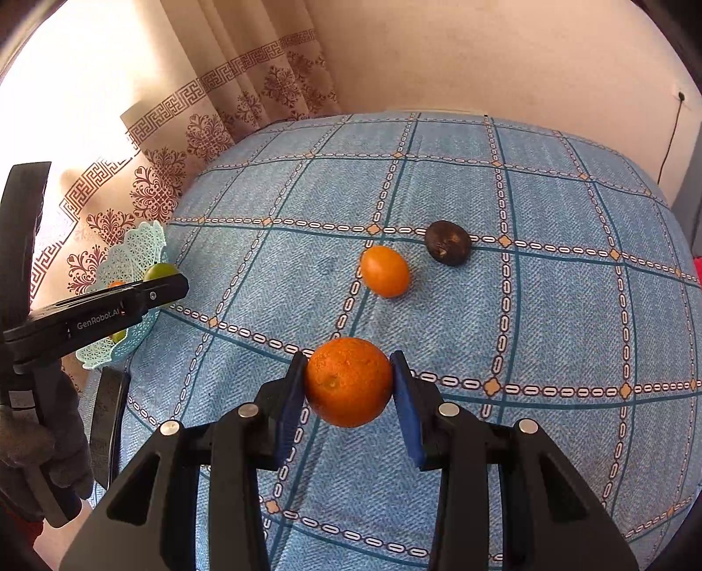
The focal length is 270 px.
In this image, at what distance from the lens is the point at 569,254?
186 millimetres

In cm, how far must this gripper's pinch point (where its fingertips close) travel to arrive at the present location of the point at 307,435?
9.0

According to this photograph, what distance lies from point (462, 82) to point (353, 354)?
3.440 feet

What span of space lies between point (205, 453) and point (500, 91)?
112.7cm

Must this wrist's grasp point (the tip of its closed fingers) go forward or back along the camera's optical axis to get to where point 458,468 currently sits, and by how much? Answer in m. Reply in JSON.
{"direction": "back", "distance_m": 0.078}

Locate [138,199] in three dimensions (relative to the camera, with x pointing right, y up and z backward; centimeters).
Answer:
(-37.8, 16.2, -35.7)

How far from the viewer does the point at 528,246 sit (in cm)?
20.4

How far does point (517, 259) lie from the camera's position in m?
0.20

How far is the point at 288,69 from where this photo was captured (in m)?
0.54

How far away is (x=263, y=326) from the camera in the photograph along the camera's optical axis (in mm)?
228

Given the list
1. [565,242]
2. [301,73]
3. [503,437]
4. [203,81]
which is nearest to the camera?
[503,437]

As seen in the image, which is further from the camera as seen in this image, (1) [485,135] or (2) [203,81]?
(2) [203,81]

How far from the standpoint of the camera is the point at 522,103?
0.65m

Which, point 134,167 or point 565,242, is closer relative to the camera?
point 565,242

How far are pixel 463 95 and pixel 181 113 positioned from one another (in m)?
0.91

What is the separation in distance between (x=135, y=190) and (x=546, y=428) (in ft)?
2.02

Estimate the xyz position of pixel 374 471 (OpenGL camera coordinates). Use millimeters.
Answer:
(17, -123, -153)

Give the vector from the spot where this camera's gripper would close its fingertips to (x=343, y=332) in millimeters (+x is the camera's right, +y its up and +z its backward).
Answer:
(-5, 3, -84)

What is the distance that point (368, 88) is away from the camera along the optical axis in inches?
32.87

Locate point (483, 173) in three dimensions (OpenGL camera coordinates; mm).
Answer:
(155, 133, -263)

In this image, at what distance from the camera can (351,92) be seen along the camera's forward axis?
2.841ft

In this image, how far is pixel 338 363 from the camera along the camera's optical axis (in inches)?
3.98

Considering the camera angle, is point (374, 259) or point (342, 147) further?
point (342, 147)

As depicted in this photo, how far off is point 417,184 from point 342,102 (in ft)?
3.04

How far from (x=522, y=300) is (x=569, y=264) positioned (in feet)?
0.22

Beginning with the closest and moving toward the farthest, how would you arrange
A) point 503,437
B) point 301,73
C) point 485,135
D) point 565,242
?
point 503,437, point 565,242, point 485,135, point 301,73

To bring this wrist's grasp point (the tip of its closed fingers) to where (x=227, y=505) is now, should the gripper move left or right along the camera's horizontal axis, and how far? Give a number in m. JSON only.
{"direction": "left", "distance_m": 0.027}
